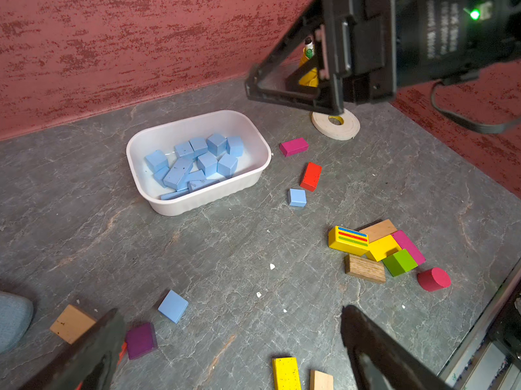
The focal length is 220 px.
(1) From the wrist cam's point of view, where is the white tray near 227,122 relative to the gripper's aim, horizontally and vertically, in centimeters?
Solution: left 1.1 / up 0.1
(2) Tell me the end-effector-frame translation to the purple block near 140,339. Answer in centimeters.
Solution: left 11.2 / down 18.3 / forward 10.2
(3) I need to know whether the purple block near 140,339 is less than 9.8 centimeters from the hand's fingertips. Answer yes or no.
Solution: No.
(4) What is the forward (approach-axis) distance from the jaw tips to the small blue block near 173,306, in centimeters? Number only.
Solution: 14.3
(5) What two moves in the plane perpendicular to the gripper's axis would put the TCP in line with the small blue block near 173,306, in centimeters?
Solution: left 8.2 / down 18.1
